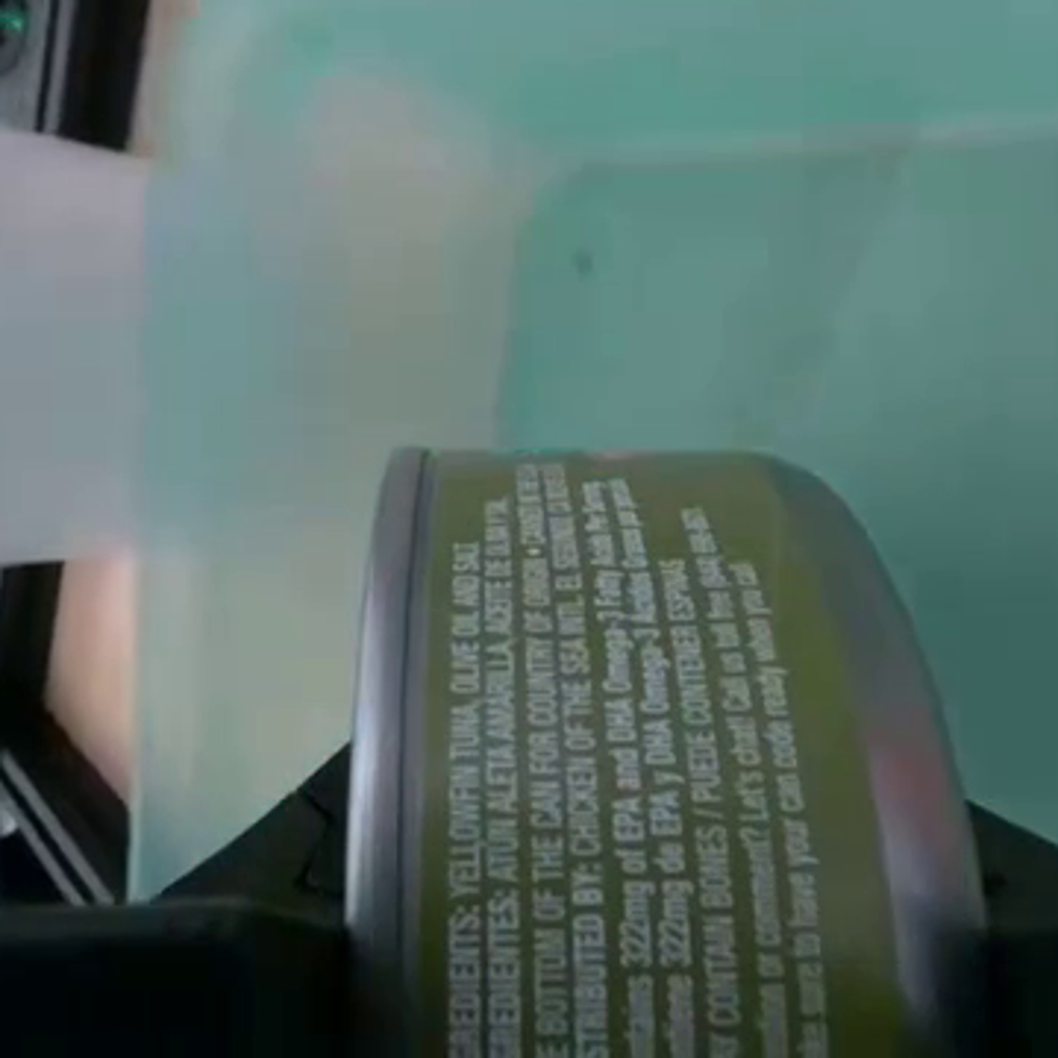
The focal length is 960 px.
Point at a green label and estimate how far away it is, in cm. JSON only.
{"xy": [656, 894], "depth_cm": 5.3}
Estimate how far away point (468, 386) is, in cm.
18.9
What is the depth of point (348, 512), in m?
0.216
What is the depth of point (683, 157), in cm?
15.4
